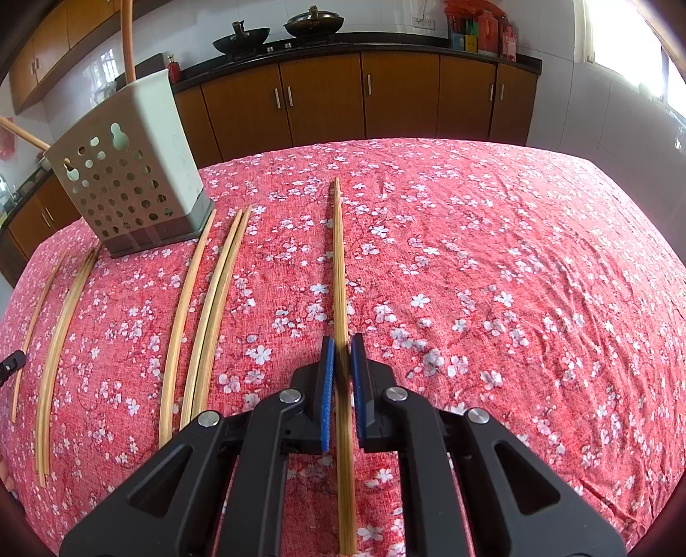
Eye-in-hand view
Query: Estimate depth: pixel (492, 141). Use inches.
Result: Approximately 50.9 inches.
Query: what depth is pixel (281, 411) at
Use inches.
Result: Approximately 2.7 inches.
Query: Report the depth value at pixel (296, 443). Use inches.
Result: Approximately 2.5 inches.
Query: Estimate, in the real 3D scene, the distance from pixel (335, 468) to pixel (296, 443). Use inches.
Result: Approximately 1.8 inches.
